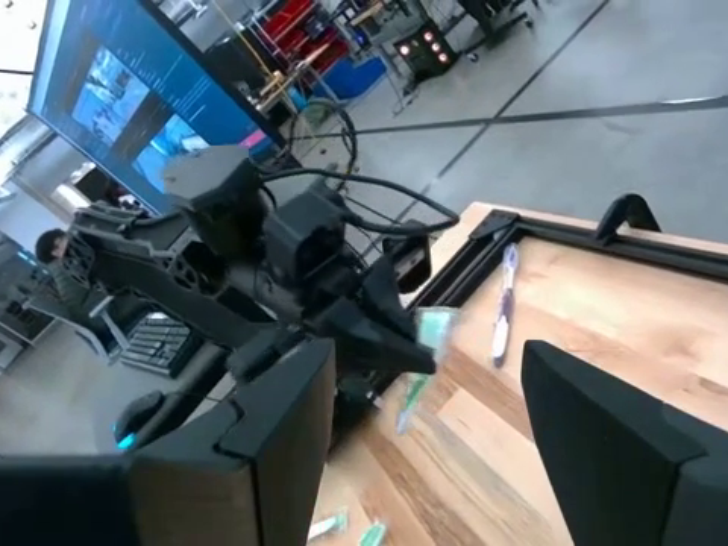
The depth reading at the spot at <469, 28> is 16 feet.
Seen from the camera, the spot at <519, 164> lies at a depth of 9 feet.
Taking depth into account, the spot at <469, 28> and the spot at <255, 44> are 7 feet apart.
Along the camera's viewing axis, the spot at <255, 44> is 17 feet out.
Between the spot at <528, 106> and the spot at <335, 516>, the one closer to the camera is the spot at <335, 516>.
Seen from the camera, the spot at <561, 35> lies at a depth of 11 feet.
